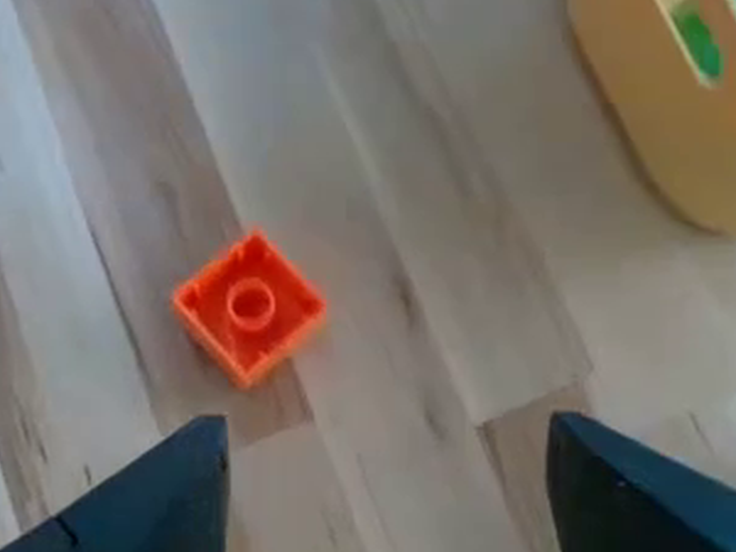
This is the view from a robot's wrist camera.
Q: Can you tell whether the red-orange block at (249, 307) is broader than 0.06 m?
A: No.
